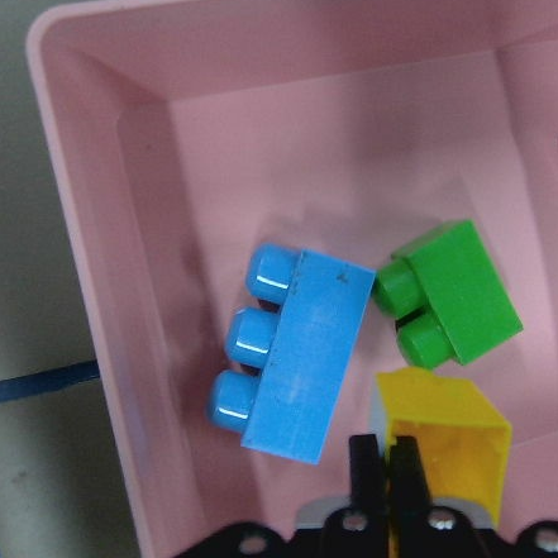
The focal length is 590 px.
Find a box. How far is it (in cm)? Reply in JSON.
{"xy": [334, 114], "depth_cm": 31.2}
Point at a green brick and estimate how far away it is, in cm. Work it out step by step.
Pixel: (440, 289)
Edges: (397, 324), (496, 272)
Size in the image = √((496 - 397)² + (324 - 272)²) = 112 px
Actual size ≈ 5.7 cm
Depth = focal length × actual size / size in the image = 590 × 5.7 / 112 = 30.0 cm
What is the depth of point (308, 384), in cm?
27.4
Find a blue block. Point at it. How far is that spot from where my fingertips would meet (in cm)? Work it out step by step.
Where the fingertips would meet: pixel (390, 467), depth ≈ 16.0 cm
Blue block: pixel (300, 346), depth ≈ 27.3 cm
Ahead = object depth - fingertip depth = 27.3 - 16.0 = 11.3 cm
Right of the fingertips ≈ -3.3 cm
Down from the fingertips ≈ -1.6 cm
Straight-line distance = √(ahead² + right² + down²) = √(11.3² + (-3.3)² + (-1.6)²) = 11.9 cm
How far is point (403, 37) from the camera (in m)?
0.279
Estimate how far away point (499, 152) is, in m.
0.332
